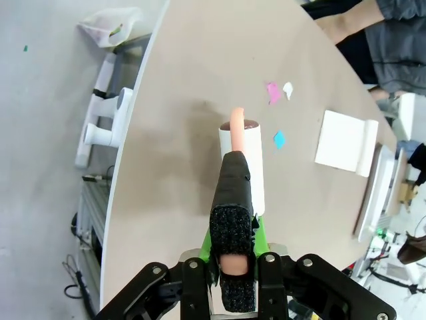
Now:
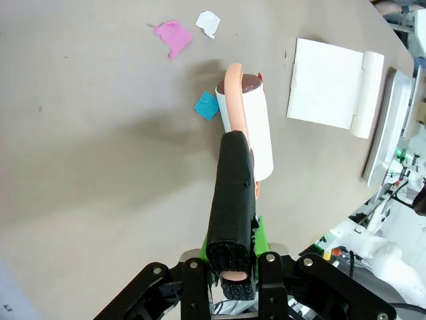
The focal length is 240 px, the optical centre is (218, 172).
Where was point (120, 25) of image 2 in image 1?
[252, 74]
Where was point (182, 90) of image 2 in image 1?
[270, 124]
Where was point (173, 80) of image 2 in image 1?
[268, 117]
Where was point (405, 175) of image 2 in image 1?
[386, 251]
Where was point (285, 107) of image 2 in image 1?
[314, 155]
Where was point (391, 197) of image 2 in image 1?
[372, 273]
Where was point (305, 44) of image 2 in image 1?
[330, 114]
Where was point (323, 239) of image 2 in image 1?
hidden
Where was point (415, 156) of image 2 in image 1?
[396, 234]
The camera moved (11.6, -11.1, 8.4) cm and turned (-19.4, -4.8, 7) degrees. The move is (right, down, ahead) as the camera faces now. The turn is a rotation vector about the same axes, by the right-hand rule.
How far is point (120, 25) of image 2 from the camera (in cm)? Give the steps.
In image 1: (252, 74)
Lens distortion: too large to triangulate
Depth by eye ≈ 14.2 cm
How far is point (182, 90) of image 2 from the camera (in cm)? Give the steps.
In image 1: (270, 124)
Lens distortion: small
With the camera's turn undone = (270, 124) rotated by (19.4, 4.8, -7) degrees = (288, 18)
Parallax in x = 288 - 182 = 106 px
Pixels from centre = 288 - 218 = 70 px
Depth = (focal length · move right - pixels from centre · move ahead) / parallax = (240 · 11.6 - 70 · 8.4) / 106 = (2784 - 588) / 106 = 2196 / 106 = 20.7 cm
